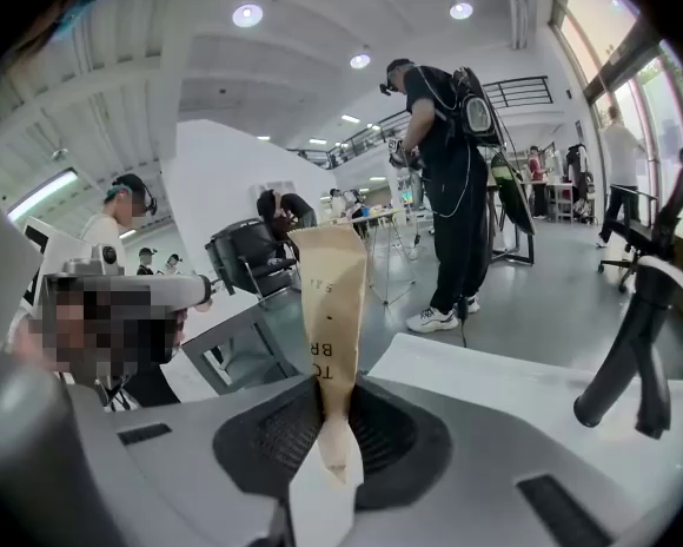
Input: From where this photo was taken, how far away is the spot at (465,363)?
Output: Close to 20.9 cm.
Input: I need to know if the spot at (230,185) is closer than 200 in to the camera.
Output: Yes
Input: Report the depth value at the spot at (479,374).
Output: The camera is 18.7 cm from the spot at (479,374).
